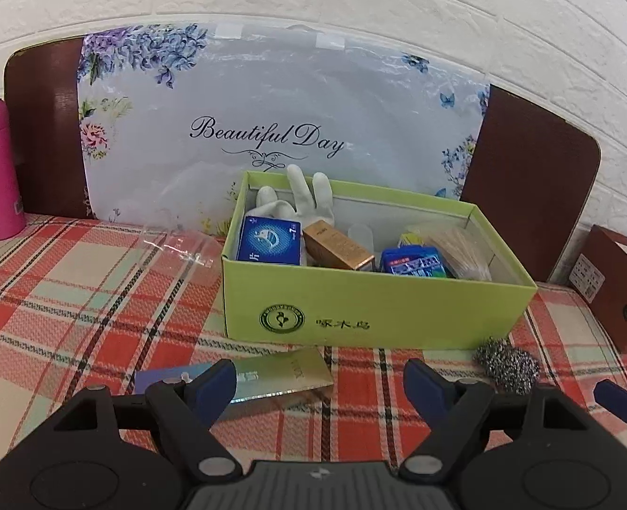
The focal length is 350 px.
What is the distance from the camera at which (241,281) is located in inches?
9.82

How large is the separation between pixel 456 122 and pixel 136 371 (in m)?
0.403

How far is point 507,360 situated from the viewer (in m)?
0.273

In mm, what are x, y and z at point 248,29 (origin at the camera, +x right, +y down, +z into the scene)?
(-68, -238, 309)

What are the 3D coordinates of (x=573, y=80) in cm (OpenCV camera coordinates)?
(34.0, -23.9, 32.4)

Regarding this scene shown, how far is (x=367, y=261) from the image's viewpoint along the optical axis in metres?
0.294

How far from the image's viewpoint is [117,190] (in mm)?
399

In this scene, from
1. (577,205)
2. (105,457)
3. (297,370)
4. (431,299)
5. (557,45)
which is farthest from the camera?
(577,205)

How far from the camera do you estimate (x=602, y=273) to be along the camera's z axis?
1.282 feet

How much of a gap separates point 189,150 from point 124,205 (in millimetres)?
125

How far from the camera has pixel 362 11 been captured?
1.022ft

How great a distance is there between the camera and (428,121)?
355 millimetres

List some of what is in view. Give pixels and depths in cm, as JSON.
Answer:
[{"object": "white glove", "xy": [296, 196], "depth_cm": 36.9}, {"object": "green cardboard box", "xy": [371, 309], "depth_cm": 27.4}, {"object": "blue pack", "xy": [411, 262], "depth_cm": 29.5}, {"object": "gold carton", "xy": [338, 247], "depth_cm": 31.1}, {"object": "steel scourer", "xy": [506, 368], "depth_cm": 27.1}, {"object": "long shiny carton", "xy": [249, 375], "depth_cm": 23.9}]

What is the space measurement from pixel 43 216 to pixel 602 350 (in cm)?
81.9

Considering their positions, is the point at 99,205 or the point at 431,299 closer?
the point at 431,299

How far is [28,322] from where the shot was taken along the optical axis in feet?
0.819

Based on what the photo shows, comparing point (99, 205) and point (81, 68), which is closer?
point (81, 68)

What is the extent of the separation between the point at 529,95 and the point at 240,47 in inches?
13.66
